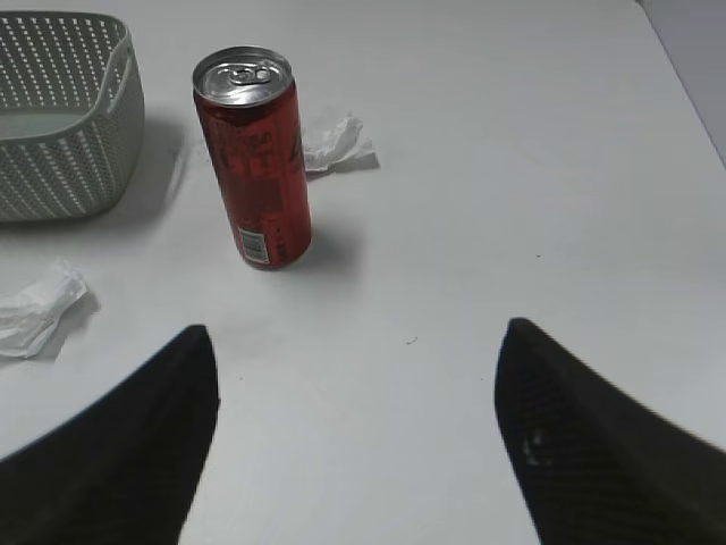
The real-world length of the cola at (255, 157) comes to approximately 14.8 centimetres.
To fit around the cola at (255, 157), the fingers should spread 5.4 centimetres.
